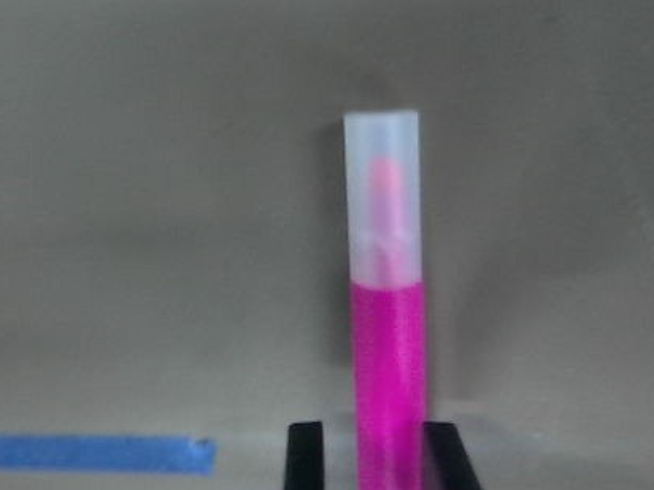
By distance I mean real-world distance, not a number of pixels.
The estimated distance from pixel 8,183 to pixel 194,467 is eight centimetres.
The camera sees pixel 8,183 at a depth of eighteen centimetres.
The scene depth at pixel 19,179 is eighteen centimetres.
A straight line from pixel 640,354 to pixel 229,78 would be eleven centimetres long.
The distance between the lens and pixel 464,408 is seventeen centimetres.
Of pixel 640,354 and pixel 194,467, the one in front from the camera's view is pixel 640,354.
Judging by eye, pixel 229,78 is sixteen centimetres from the camera.
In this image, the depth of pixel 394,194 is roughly fifteen centimetres.
